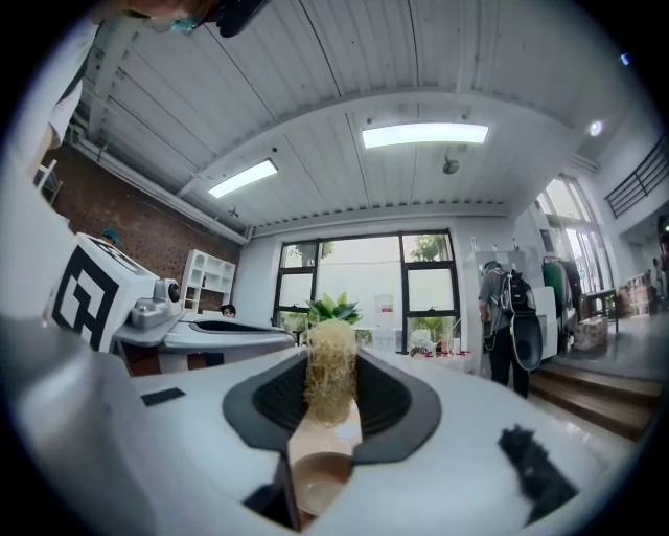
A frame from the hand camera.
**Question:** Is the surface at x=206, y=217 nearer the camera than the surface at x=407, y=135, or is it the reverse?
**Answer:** The surface at x=407, y=135.

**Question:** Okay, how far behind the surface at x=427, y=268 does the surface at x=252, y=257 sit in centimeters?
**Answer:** About 89 centimeters.

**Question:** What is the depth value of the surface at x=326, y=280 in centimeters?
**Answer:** About 311 centimeters.

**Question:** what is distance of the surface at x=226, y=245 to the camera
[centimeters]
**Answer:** About 324 centimeters.

